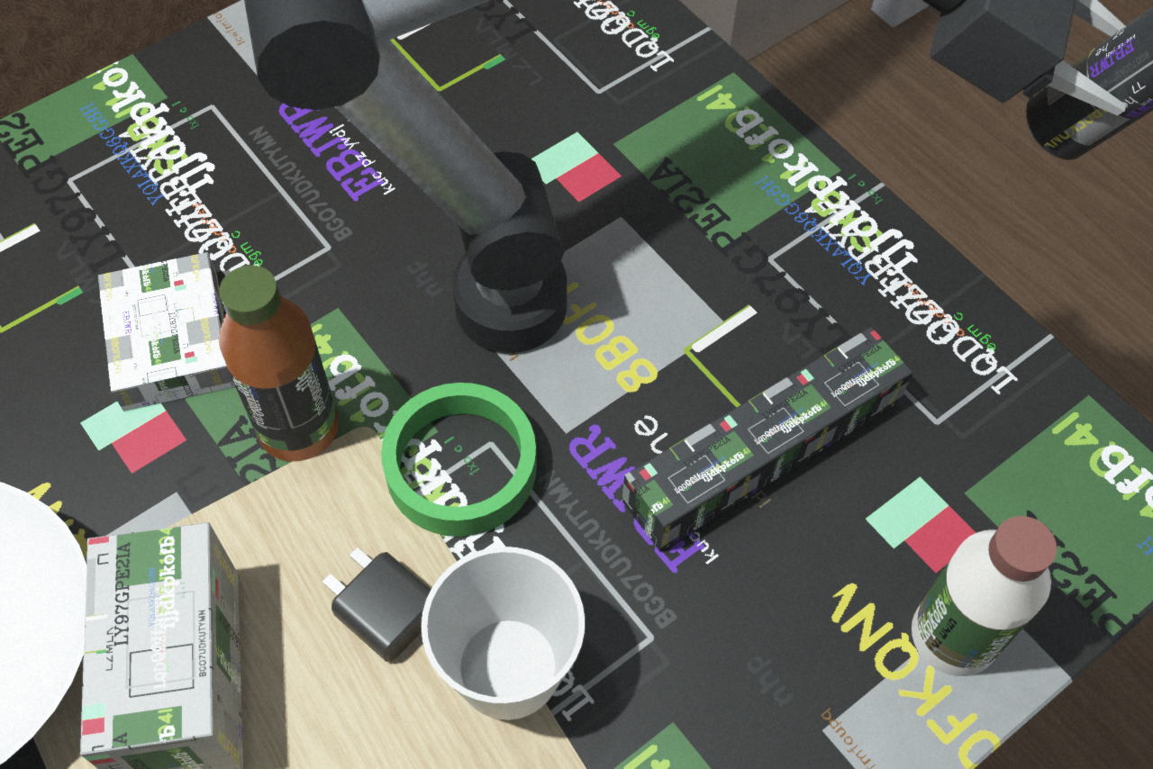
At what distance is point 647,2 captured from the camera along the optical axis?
3.352 ft

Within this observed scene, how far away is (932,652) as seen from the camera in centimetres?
74.5

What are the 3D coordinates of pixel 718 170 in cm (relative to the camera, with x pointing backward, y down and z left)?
(-93.9, -15.3, -10.2)

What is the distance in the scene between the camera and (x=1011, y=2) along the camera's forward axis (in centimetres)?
76.1

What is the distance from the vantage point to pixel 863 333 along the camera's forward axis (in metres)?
0.826

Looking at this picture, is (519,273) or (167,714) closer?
(167,714)

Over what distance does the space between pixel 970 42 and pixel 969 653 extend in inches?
13.98

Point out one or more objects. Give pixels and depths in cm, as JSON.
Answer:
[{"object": "box", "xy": [163, 331], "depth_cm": 83.2}]

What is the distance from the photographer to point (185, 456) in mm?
819

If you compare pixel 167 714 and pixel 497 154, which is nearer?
pixel 167 714

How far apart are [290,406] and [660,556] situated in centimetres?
23.7

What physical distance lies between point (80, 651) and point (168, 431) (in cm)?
16.5

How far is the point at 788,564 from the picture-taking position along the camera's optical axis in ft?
2.586

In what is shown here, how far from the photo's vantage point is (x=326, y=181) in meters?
0.930

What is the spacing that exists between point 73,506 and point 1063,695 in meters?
1.287

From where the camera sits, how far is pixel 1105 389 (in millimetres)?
852

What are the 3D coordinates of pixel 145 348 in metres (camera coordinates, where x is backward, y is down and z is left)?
(-0.826, -0.023, 0.272)

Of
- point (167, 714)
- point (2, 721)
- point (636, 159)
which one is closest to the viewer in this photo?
point (167, 714)
